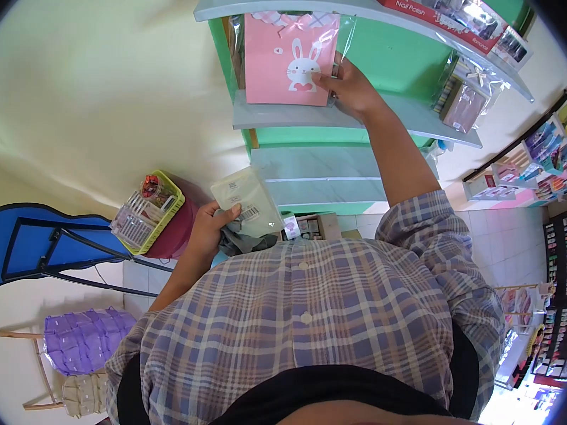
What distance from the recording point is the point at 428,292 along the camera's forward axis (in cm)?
17.1

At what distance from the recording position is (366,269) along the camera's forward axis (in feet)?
0.752

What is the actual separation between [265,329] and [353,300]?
0.092 metres

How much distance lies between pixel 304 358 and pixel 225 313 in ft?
0.305

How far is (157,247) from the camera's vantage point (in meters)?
0.680

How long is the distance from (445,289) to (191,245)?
1.294ft

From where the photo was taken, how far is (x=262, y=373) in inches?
5.78

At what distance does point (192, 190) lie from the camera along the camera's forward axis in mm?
753

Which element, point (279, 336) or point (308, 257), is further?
point (308, 257)

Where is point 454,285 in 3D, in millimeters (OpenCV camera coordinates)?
(184, 75, 169)

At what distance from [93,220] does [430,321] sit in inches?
44.53

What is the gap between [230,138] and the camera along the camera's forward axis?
1.929ft

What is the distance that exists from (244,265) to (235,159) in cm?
45.8

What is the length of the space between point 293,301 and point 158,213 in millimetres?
655

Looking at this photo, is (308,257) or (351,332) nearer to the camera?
(351,332)

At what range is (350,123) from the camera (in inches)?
14.36

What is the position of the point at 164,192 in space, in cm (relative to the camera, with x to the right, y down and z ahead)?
(-40.9, -7.2, 67.1)

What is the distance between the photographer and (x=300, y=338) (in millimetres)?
169

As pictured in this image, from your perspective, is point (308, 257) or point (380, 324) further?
point (308, 257)

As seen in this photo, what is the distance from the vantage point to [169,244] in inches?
26.54

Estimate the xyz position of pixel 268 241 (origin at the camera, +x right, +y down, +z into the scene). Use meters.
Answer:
(-0.029, 0.058, 0.429)
